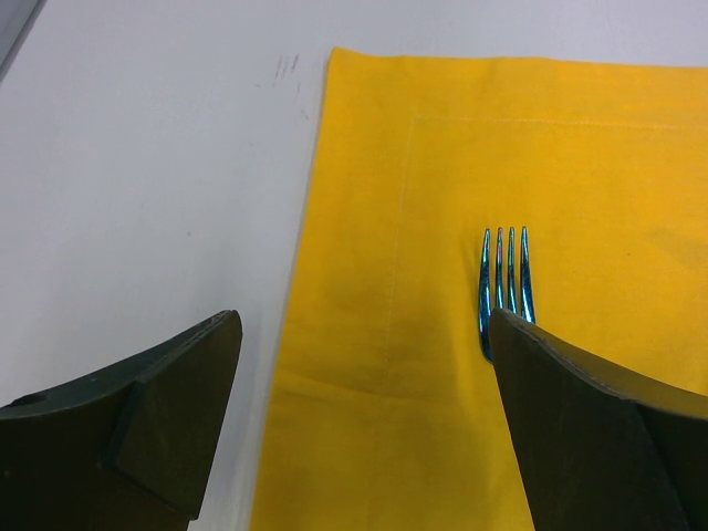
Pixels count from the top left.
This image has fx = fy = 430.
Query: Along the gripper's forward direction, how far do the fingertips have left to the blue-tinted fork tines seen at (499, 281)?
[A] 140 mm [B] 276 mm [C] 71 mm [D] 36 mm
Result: D
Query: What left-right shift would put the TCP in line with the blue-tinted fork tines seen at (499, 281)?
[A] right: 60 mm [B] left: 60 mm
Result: A
